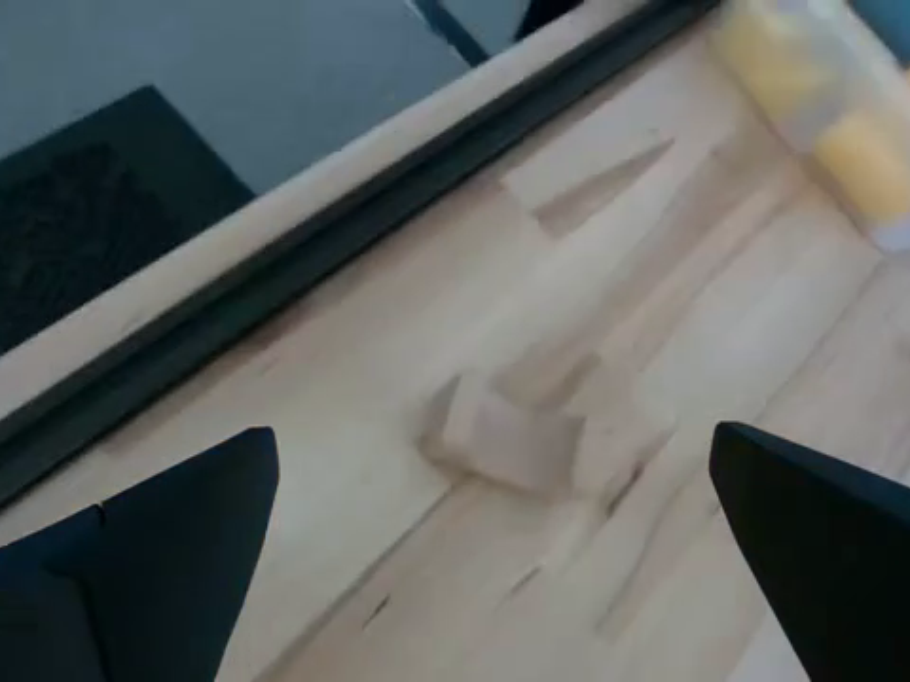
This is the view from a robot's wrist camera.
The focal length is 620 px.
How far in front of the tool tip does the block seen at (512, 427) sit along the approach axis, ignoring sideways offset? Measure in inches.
5.2

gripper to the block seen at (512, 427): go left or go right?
right

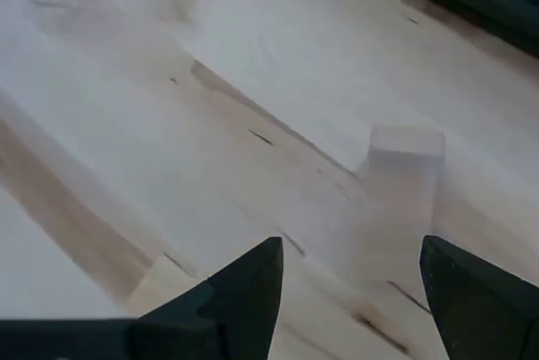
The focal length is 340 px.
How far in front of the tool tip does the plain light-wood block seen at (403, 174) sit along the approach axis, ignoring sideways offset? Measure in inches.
2.4

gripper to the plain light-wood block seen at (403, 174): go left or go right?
right

